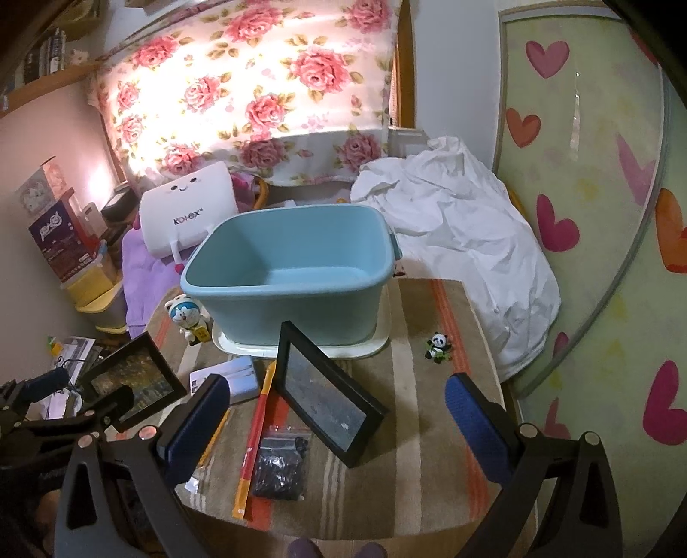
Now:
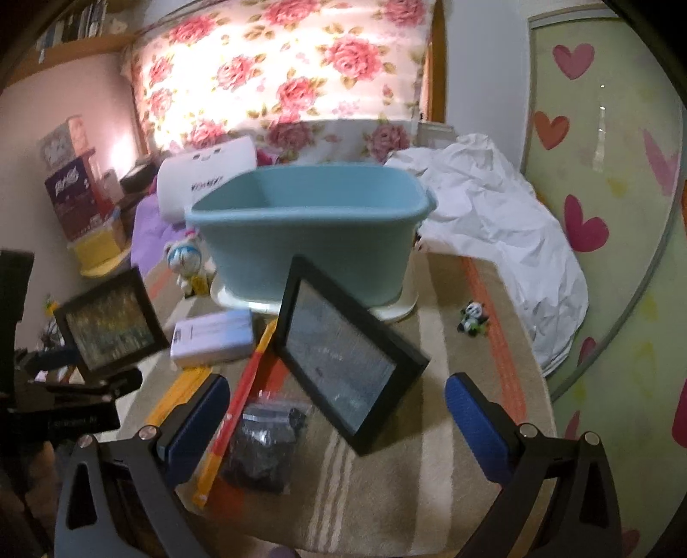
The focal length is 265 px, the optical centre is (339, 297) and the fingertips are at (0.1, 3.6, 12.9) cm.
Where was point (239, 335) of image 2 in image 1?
[246, 381]
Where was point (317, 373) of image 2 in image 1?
[312, 410]
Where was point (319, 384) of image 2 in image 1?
[314, 418]
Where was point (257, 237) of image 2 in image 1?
[248, 304]
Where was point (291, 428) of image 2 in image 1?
[297, 452]
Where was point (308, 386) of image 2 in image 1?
[306, 418]
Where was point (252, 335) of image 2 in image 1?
[256, 380]
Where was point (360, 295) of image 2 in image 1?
[340, 337]
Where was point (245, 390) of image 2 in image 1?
[258, 427]
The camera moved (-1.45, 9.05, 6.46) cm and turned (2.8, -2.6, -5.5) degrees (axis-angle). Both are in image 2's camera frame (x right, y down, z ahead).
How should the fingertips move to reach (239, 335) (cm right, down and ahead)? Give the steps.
Same point in image 1: (246, 381)
Lens distortion: too large to triangulate
Depth ≈ 31.9 cm
Right of the camera ≈ -12.7 cm
Down from the camera ≈ 4.8 cm
Offset = (right, down, depth) − fingertips = (-12.7, 4.8, 31.9) − (0.1, 3.6, 12.9) = (-12.8, 1.2, 19.0) cm
Between the fingers? no
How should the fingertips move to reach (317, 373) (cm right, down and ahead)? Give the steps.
Same point in image 1: (312, 410)
Lens distortion: too large to triangulate
Depth ≈ 27.6 cm
Right of the camera ≈ -2.3 cm
Down from the camera ≈ 8.2 cm
Offset = (right, down, depth) − fingertips = (-2.3, 8.2, 27.6) − (0.1, 3.6, 12.9) = (-2.4, 4.6, 14.7) cm
Between the fingers? no
